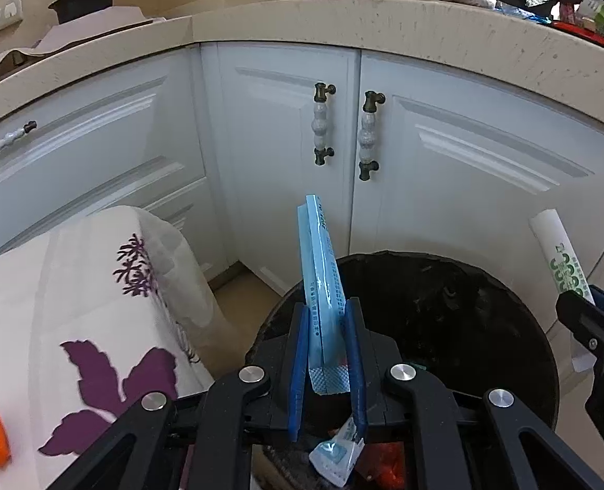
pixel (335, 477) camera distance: 23.3cm.
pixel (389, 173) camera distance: 39.4cm.
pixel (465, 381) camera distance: 31.9cm.
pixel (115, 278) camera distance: 21.9cm.
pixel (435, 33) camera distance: 22.8cm.
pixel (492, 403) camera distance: 5.9cm.
